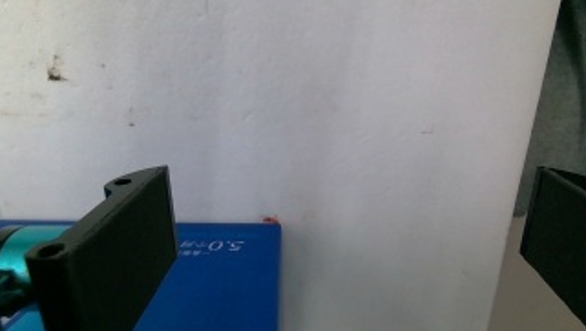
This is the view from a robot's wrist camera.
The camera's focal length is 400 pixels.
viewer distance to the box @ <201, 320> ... 15.3 centimeters
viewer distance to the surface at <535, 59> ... 20.6 centimeters
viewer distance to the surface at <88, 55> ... 20.4 centimeters
